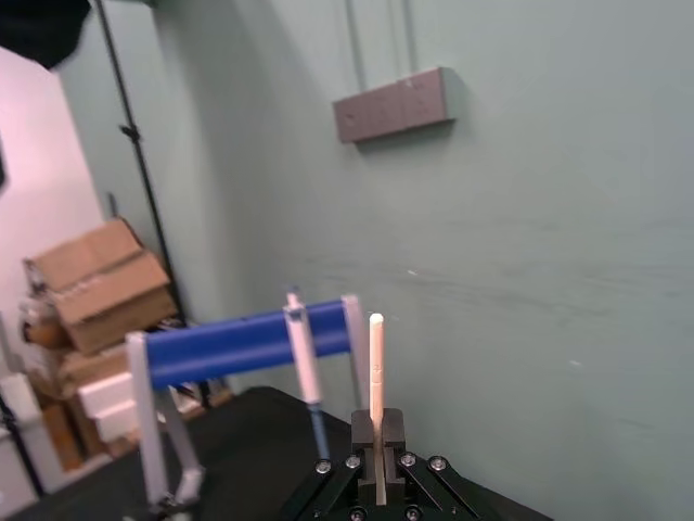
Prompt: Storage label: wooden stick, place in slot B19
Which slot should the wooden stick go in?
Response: The wooden stick should go in slot B19.

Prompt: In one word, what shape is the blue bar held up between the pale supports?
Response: Cylinder

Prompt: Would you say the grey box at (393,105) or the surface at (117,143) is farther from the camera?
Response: the surface at (117,143)

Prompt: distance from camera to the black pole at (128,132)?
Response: about 1.04 m

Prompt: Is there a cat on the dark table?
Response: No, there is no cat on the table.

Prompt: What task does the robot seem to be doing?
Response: Holding a thin wooden stick upright

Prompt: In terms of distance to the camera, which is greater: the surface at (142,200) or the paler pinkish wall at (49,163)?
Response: the paler pinkish wall at (49,163)

